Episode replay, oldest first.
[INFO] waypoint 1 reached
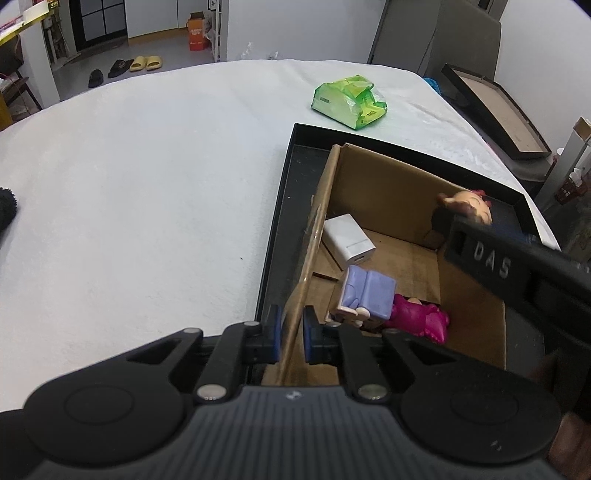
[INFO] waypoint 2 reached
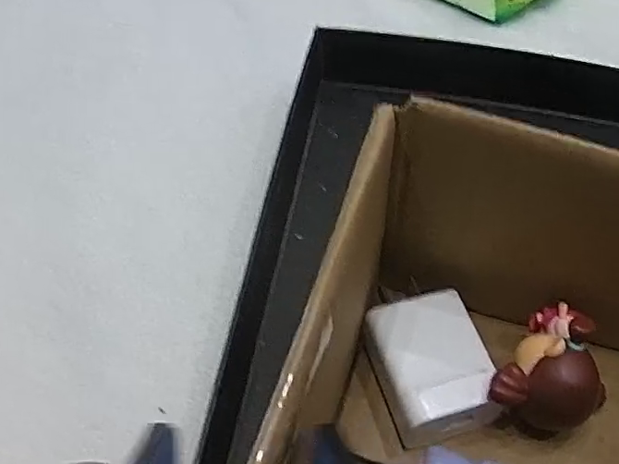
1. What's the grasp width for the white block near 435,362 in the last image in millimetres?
Around 39 mm.
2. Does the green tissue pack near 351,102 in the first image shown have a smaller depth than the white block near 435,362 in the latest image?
No.
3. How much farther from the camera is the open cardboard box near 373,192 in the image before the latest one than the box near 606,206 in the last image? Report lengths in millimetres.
59 mm.
